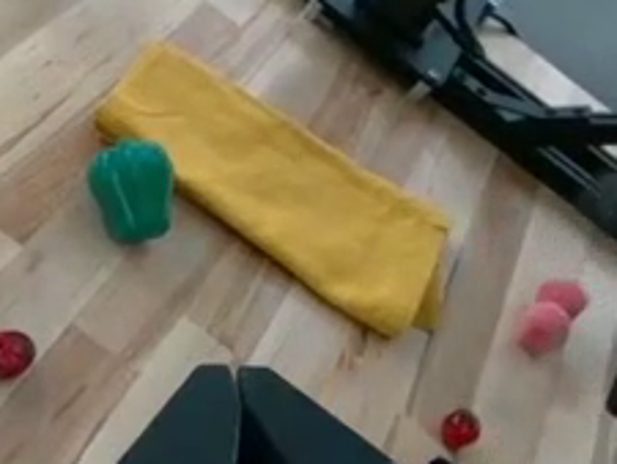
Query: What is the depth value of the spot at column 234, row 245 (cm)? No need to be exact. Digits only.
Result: 53
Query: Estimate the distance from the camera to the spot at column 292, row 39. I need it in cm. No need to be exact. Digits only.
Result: 69
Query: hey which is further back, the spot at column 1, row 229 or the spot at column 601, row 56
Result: spot at column 601, row 56
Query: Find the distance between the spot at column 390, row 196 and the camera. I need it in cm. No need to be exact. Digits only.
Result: 62
